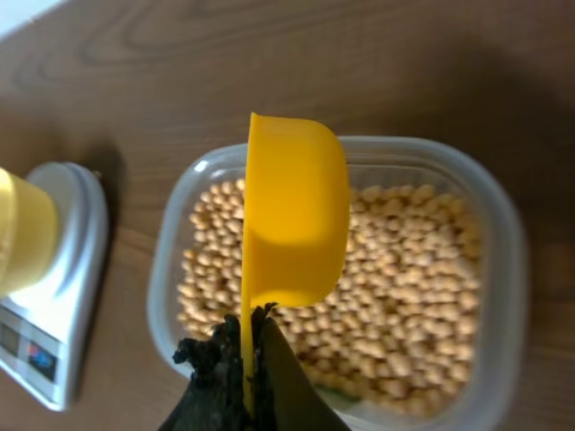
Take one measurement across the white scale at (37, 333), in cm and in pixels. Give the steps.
Actual size ≈ 22.0 cm
Opposite edges: (26, 389), (73, 164)
Size in pixels = √((73 − 26)² + (389 − 164)²) = 230 px
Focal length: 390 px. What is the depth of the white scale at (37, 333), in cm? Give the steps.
Depth = focal length × actual size ÷ size in pixels = 390 × 22.0 ÷ 230 = 37.3 cm
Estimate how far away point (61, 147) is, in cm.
46.3
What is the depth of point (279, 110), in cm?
27.8
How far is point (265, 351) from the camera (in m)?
0.075
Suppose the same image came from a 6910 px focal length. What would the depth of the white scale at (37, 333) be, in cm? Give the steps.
Depth = focal length × actual size ÷ size in pixels = 6910 × 22.0 ÷ 230 = 661.0 cm
